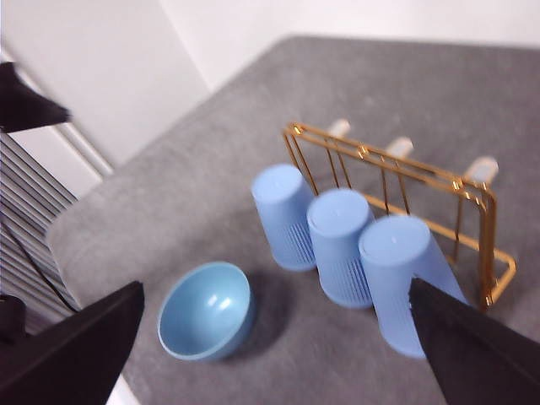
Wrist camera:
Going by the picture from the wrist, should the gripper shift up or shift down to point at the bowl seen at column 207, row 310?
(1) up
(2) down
2
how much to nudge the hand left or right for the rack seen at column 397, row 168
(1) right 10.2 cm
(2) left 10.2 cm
1
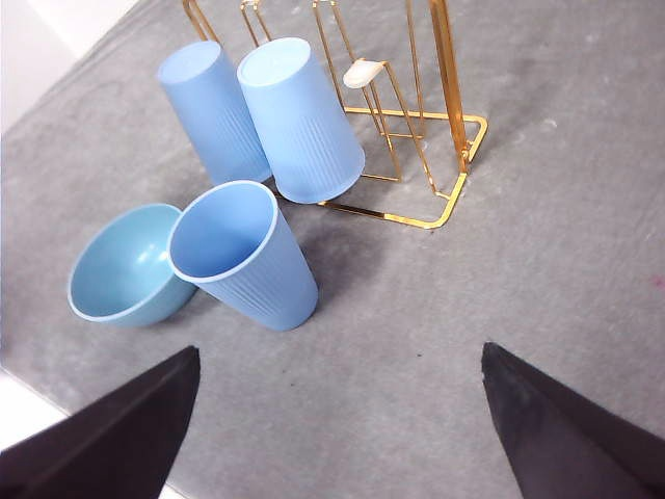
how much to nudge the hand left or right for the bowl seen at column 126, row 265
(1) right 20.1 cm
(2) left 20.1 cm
2
